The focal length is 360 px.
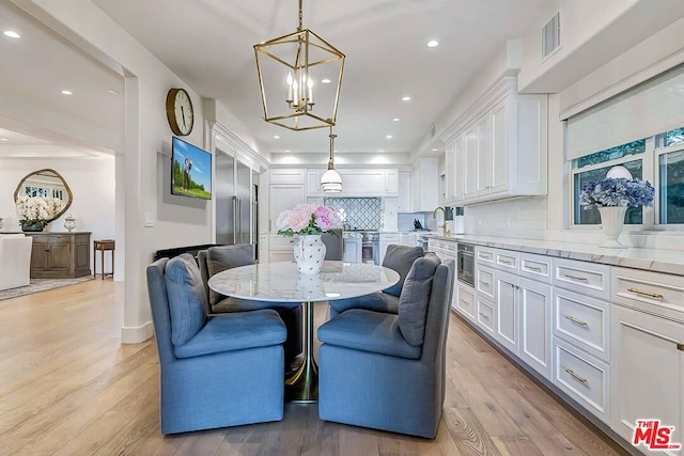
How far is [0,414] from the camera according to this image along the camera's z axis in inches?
80.1

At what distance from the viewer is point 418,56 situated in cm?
343

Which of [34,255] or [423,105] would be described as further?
[34,255]

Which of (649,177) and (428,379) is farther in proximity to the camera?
(649,177)

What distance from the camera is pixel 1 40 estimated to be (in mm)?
3098

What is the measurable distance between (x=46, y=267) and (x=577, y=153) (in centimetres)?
910

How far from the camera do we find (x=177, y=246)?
3.94 meters

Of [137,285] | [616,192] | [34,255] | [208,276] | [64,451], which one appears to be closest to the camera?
[64,451]

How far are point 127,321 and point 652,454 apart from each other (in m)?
3.71

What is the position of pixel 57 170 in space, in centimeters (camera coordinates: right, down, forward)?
(-626, -127, 789)

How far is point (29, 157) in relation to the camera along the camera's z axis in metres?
7.40

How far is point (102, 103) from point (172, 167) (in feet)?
7.41

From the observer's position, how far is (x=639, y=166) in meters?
2.43

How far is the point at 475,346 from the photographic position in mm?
3232

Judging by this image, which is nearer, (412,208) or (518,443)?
(518,443)

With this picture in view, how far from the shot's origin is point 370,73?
383 centimetres

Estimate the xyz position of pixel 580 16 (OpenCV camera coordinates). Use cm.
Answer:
(155, -137, 233)

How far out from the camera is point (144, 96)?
3311 millimetres

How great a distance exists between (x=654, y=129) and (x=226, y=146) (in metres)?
4.80

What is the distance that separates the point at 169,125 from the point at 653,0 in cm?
393

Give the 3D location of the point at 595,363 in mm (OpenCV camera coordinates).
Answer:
(1288, 689, 1824)

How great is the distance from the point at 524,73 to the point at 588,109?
599 millimetres

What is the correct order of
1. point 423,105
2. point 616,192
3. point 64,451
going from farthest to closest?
point 423,105
point 616,192
point 64,451
